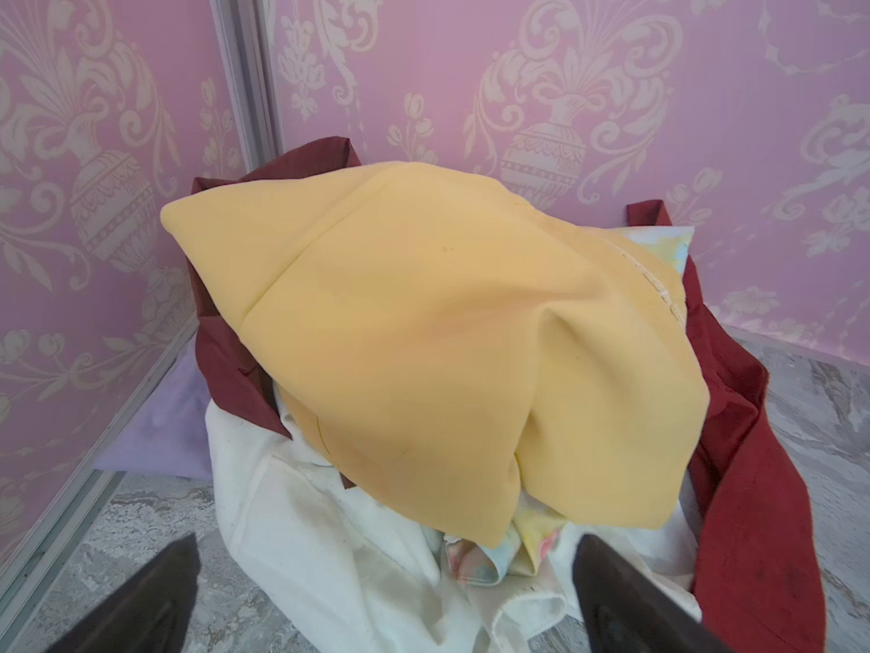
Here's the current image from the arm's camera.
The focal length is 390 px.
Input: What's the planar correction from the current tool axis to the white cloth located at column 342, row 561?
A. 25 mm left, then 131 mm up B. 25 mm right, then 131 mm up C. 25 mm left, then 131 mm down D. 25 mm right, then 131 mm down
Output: C. 25 mm left, then 131 mm down
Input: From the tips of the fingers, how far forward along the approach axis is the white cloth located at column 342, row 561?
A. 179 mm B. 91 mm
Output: B. 91 mm
